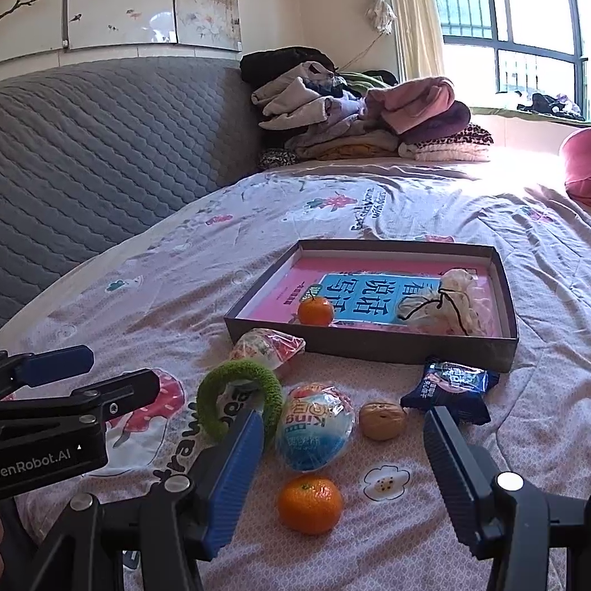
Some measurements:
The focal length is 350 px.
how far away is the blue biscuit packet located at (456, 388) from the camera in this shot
About 24.8 cm.

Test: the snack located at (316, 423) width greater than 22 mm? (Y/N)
Y

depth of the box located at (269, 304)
43.0 cm, roughly.

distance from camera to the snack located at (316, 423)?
The depth is 21.5 cm.

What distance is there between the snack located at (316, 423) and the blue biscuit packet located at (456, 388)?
approx 10.9 cm

